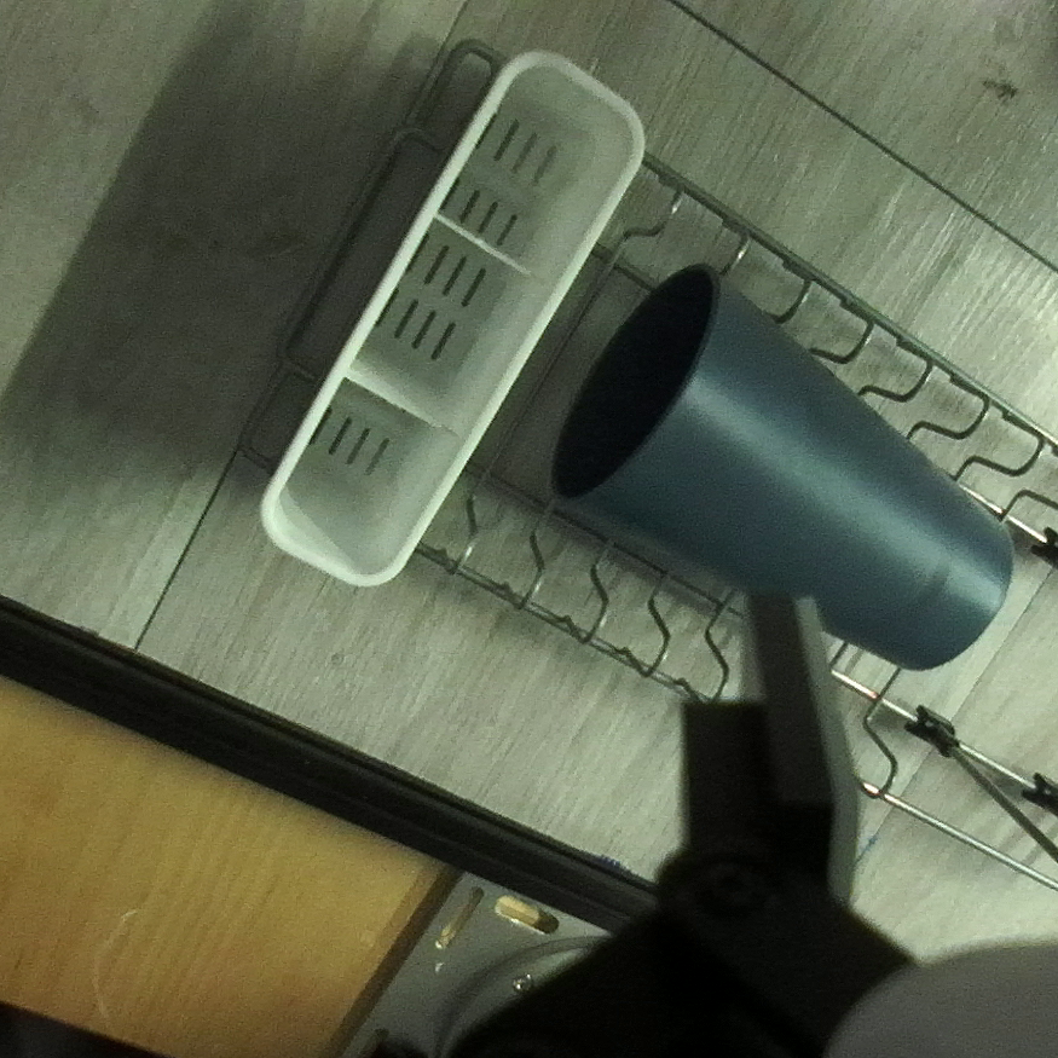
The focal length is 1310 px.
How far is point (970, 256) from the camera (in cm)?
48.9
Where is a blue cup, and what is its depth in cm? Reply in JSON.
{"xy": [730, 455], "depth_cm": 39.6}
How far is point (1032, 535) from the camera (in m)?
0.526
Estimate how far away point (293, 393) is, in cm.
45.5
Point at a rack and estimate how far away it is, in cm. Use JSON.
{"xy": [651, 614], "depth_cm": 51.2}
